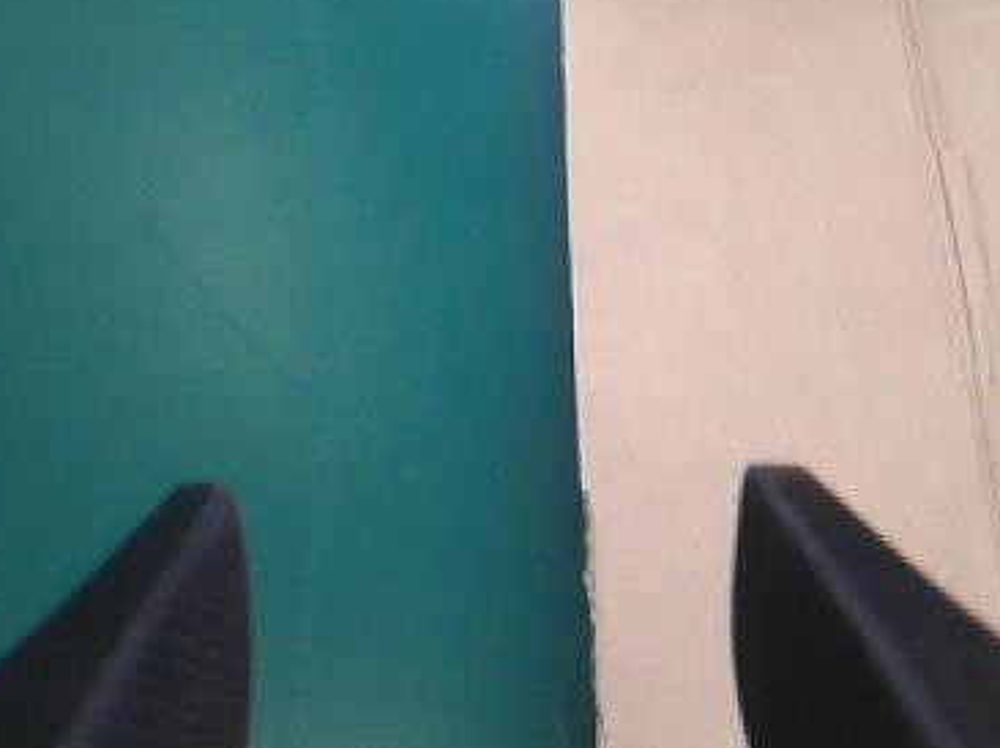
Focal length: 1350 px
The box near (x=982, y=176) lies ahead of the gripper tips, along the gripper axis, by 24.4 cm.
Relative to the gripper, the box near (x=982, y=176) is on the right.
